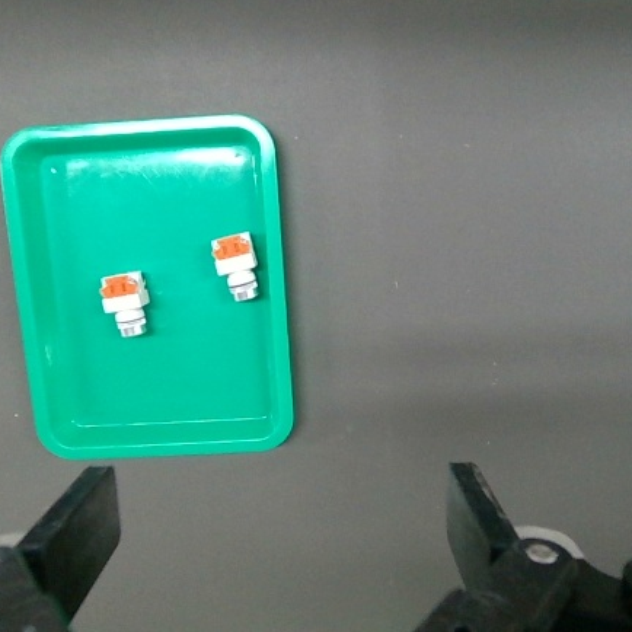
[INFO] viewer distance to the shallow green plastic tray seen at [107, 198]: 57 cm.
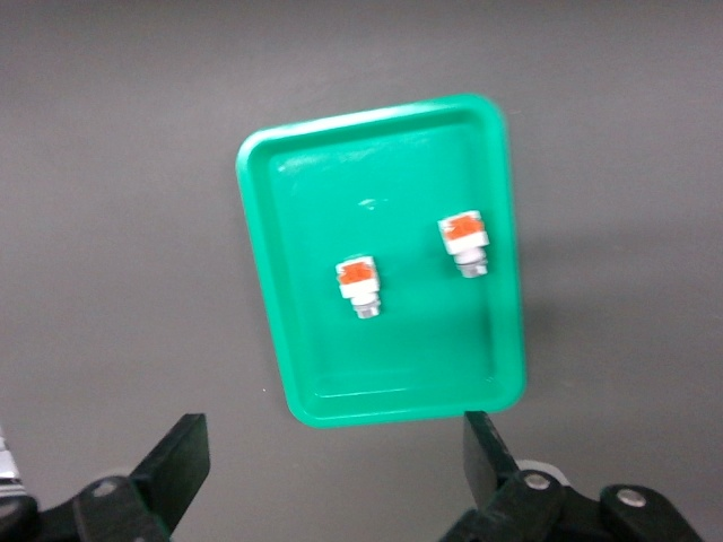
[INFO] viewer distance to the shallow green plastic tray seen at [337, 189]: 46 cm.
